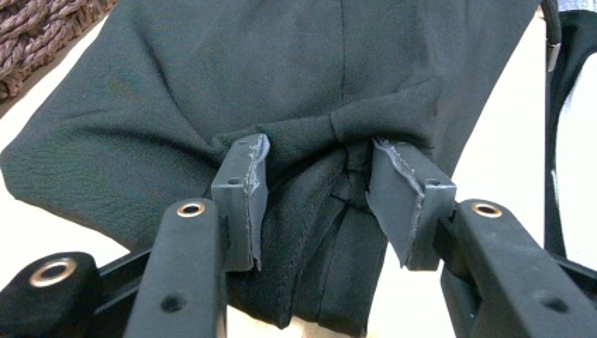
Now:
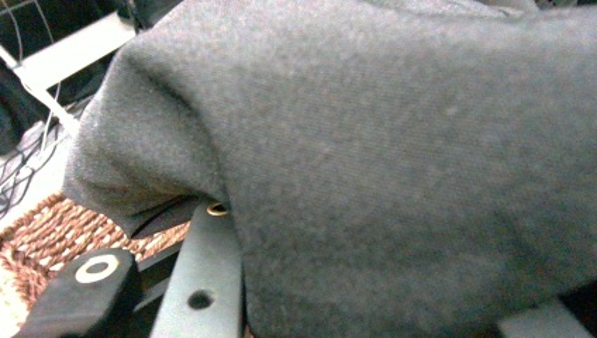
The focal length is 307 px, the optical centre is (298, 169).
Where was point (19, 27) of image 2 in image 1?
out of view
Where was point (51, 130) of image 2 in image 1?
out of view
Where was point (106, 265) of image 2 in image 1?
on the gripper
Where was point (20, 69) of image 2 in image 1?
out of view
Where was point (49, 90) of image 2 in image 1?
out of view
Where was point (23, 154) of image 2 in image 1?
out of view
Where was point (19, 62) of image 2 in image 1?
out of view
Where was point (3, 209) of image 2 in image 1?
out of view
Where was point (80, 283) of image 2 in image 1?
on the gripper
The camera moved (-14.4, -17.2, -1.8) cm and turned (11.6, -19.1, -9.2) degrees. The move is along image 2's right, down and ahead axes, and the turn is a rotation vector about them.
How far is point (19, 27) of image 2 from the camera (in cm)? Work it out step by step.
Same point in image 1: out of view, so can't triangulate
Depth by eye ~ 137.8 cm
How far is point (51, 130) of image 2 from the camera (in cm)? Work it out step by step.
Same point in image 1: out of view, so can't triangulate
Depth by eye ~ 166.9 cm
